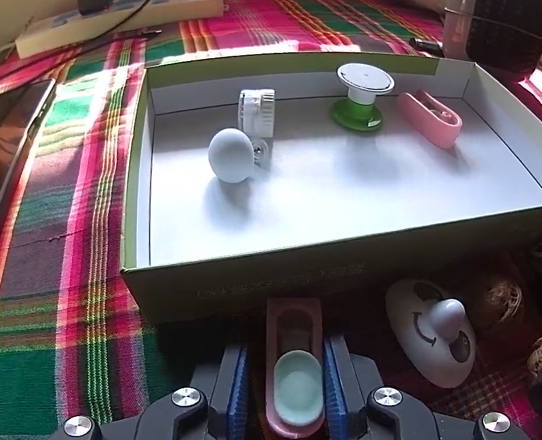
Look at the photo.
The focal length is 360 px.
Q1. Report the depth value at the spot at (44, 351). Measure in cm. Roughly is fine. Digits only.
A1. 12

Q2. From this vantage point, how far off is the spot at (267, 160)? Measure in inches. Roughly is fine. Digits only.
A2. 7

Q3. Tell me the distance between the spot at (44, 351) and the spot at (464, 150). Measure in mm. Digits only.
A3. 253

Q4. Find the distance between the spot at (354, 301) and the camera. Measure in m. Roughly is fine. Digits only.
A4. 0.14

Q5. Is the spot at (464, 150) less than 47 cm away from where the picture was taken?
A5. yes

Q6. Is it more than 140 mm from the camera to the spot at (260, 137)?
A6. yes

